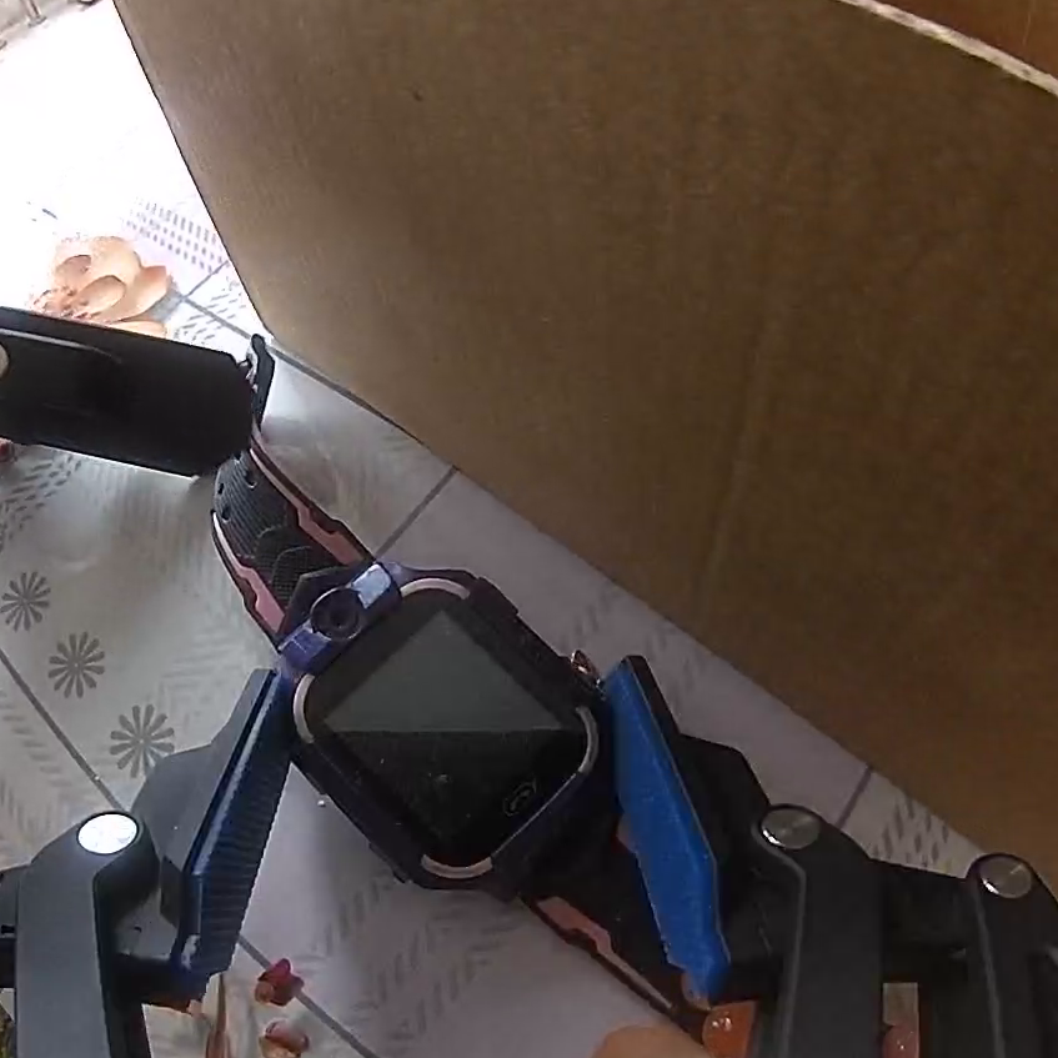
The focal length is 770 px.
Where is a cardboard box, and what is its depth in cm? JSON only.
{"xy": [898, 246], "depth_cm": 5.6}
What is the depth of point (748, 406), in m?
0.09
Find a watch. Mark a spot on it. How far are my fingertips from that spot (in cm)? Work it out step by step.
Where the fingertips would meet: pixel (447, 715), depth ≈ 12.9 cm
Watch: pixel (454, 736), depth ≈ 11.7 cm
Ahead = object depth - fingertip depth = 11.7 - 12.9 = -1.2 cm
Right of the fingertips ≈ 0.1 cm
Down from the fingertips ≈ 0.0 cm
Total distance = √(ahead² + right² + down²) = √((-1.2)² + 0.1² + 0.0²) = 1.2 cm
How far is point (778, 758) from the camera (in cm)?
13.2
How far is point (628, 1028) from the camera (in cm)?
11.2
